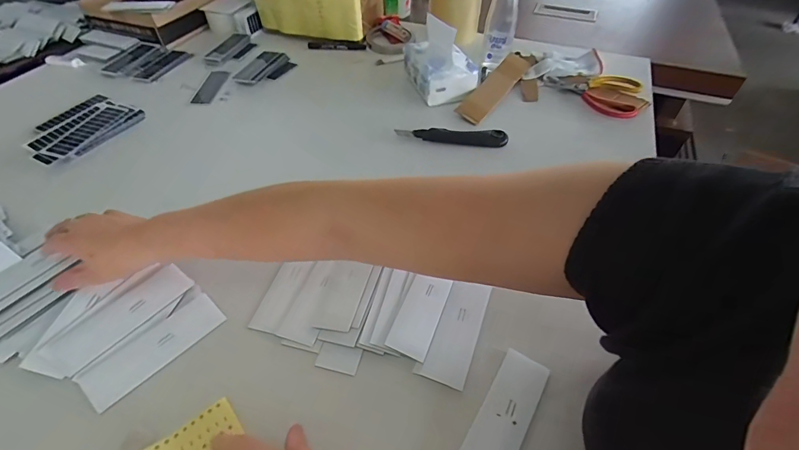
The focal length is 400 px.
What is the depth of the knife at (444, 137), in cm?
66.6
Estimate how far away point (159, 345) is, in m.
0.410
